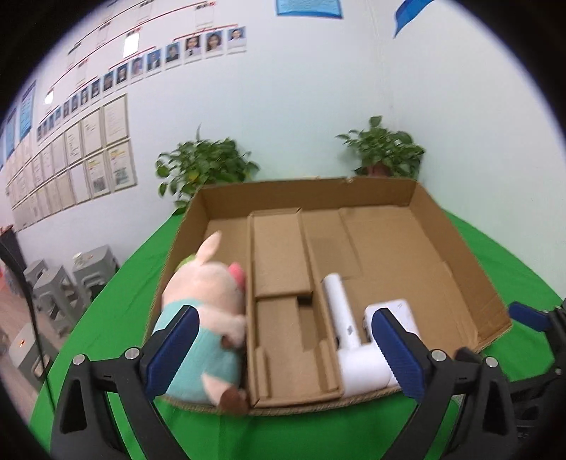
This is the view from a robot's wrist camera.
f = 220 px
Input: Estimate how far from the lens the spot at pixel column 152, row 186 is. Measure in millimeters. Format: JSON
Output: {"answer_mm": 1163}
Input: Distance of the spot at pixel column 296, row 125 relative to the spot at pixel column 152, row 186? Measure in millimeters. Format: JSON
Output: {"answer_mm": 950}
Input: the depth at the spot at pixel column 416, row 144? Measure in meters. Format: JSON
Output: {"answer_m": 0.907}
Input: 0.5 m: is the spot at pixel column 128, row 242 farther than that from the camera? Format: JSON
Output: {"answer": true}
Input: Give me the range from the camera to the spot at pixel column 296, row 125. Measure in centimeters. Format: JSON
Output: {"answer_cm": 106.9}
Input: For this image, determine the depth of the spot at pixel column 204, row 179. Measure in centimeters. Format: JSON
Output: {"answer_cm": 88.3}
